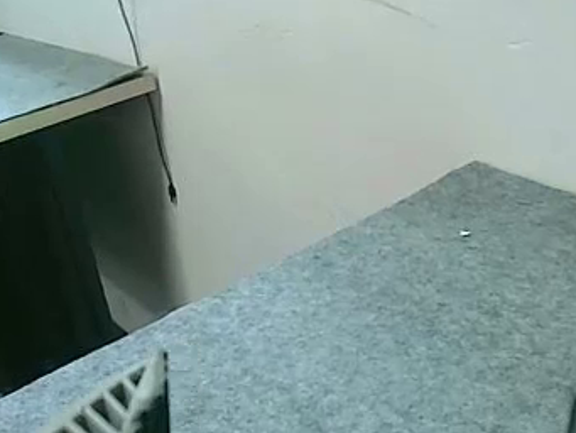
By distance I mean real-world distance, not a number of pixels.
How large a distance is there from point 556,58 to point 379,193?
0.27m

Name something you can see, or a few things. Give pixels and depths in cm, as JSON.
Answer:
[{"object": "white wall", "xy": [421, 36], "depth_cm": 70.1}]

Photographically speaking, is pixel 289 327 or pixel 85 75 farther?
pixel 85 75

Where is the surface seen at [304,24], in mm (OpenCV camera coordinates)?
(18, -207, 830)

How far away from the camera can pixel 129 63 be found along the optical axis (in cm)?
123.0

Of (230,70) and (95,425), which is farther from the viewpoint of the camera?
(230,70)

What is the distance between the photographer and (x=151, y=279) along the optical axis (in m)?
1.50

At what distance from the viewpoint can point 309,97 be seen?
86.8cm

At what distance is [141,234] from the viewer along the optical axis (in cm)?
146.2

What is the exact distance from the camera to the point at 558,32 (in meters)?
0.59

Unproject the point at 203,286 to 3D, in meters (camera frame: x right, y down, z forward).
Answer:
(-0.147, 0.122, 1.310)

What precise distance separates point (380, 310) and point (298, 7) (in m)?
0.44

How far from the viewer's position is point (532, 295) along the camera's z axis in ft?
1.64

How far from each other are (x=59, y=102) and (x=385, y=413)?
0.84 metres

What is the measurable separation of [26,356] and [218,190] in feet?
1.93

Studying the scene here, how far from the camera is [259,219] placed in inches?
41.92

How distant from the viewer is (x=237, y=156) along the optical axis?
3.453 ft

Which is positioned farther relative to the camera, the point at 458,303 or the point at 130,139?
the point at 130,139
